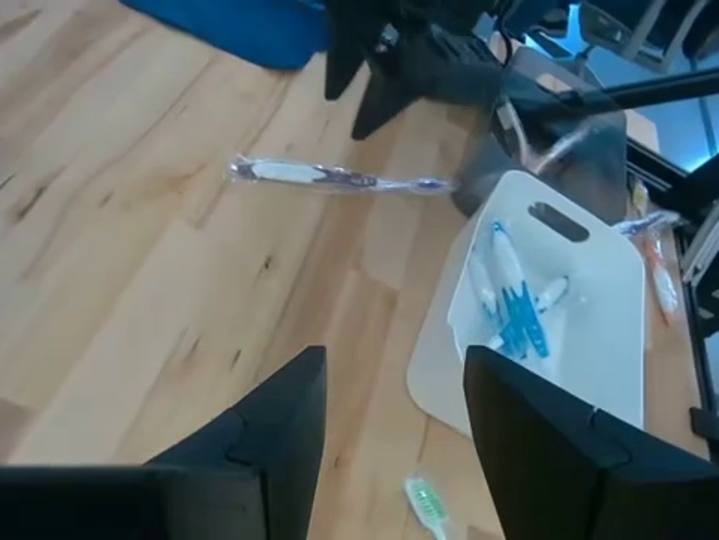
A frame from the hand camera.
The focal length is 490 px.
### I want to know how far the spot at pixel x=181, y=360 is from the camera. A rough figure will do.
Approx. 12 inches.

### Say how far the spot at pixel x=373, y=362 is from the spot at pixel x=379, y=159. A rough figure will do.
Approx. 8 inches.

### What is the depth value of the spot at pixel x=418, y=113? A rough figure will do.
Approx. 20 inches.

### Compare the depth of the spot at pixel x=360, y=176 and the spot at pixel x=373, y=362; which is closer to the camera?
The spot at pixel x=373, y=362.

